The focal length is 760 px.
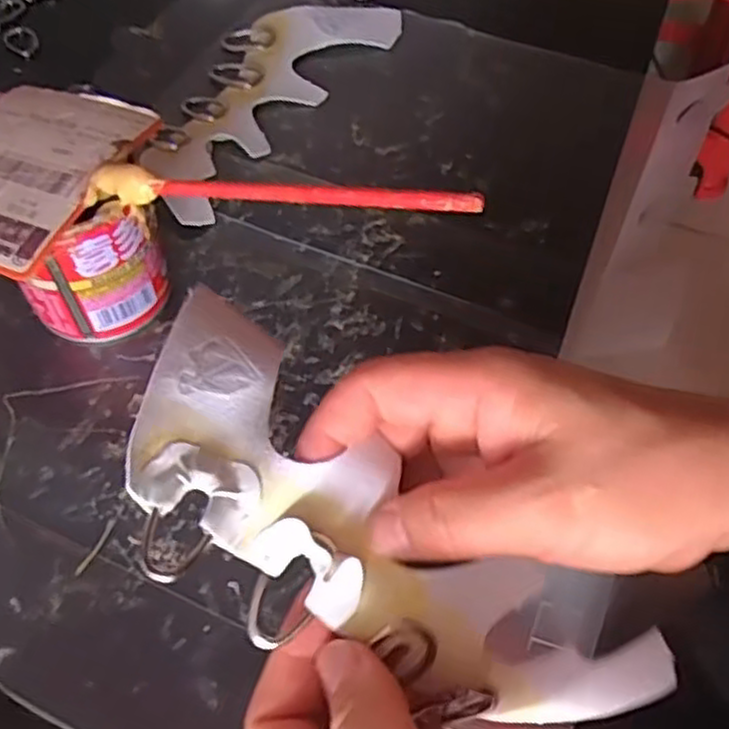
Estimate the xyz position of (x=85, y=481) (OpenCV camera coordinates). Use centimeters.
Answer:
(-11.3, 4.7, 30.8)

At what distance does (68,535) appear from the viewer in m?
0.296

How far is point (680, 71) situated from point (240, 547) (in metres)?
1.834

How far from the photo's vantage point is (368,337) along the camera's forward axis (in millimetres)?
344

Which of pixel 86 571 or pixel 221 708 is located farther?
pixel 86 571

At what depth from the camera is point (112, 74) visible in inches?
17.22

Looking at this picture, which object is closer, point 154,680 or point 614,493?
point 614,493

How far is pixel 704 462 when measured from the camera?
0.189 meters

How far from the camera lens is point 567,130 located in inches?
16.51

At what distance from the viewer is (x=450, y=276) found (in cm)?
36.7

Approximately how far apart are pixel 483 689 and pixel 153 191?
0.210 m

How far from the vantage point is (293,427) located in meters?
0.321

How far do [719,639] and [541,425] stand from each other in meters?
0.096

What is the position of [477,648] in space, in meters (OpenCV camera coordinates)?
(0.032, 0.081, 0.217)

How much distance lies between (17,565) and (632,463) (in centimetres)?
22.9

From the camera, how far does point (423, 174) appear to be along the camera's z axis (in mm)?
409

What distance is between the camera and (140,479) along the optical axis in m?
0.210

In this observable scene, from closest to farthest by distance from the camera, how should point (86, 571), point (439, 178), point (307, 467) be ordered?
point (307, 467) < point (86, 571) < point (439, 178)

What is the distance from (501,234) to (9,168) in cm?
22.7

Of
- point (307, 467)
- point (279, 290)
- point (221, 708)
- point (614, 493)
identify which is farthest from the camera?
point (279, 290)

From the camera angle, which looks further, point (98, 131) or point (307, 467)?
point (98, 131)

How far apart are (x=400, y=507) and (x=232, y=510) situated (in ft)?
0.155

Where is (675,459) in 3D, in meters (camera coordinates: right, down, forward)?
(0.077, 0.024, 0.188)
